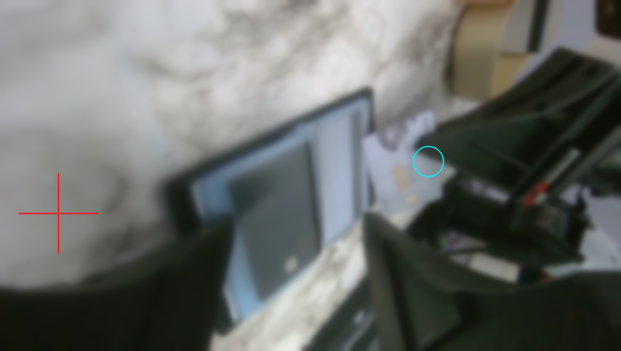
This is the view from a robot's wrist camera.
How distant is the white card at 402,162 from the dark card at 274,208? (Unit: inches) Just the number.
4.6

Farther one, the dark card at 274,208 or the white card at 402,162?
white card

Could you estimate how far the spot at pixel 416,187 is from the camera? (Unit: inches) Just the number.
10.0

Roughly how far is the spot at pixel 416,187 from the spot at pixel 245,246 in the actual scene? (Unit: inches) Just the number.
6.0

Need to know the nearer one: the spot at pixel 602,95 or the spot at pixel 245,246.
spot at pixel 245,246

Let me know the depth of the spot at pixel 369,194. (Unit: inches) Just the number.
10.4

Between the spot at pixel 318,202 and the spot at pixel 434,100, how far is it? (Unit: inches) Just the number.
7.7

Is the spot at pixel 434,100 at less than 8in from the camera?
no

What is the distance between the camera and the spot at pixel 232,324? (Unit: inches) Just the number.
7.0

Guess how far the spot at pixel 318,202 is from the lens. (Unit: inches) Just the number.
8.0

